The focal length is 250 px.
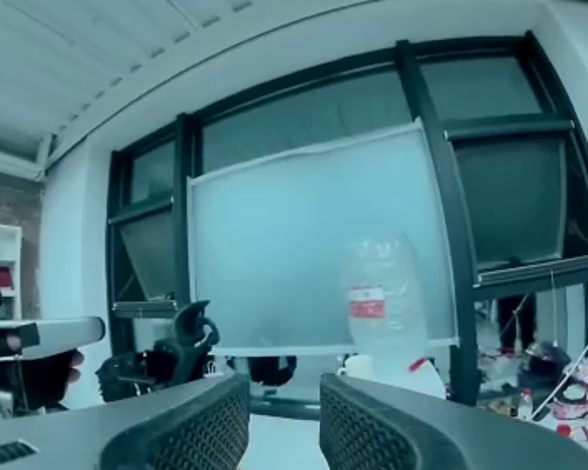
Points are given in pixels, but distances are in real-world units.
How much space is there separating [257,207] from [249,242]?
231 millimetres

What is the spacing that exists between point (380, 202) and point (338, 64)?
3.267 feet

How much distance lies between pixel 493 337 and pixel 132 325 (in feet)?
9.66

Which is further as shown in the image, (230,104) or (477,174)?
(230,104)

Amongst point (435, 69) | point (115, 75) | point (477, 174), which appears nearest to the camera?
point (477, 174)

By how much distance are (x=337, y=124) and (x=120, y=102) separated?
171.4 centimetres

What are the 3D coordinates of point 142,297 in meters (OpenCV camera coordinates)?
(-1.362, 0.550, 2.008)

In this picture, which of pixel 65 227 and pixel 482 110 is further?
pixel 65 227

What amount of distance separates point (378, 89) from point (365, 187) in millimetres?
749

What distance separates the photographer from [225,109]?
1.81 m

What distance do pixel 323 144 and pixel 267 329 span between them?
1.20m

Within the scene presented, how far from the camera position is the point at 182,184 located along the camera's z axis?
173.2cm

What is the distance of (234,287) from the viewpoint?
158.1 centimetres

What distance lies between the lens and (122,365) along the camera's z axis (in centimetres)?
150.3

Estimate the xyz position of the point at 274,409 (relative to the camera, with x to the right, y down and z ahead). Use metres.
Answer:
(-0.123, 1.092, 1.371)

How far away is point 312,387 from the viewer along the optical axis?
145.7 centimetres

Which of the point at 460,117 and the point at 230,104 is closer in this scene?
the point at 460,117

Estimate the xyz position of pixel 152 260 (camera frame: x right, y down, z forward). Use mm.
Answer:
(-1185, 207, 1929)

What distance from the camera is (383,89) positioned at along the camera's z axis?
5.023ft

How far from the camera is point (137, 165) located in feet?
7.16

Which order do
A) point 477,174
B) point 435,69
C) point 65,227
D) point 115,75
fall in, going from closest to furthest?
point 477,174 < point 435,69 < point 115,75 < point 65,227

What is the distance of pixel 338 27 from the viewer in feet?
4.11

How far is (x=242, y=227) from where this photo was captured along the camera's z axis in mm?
1616
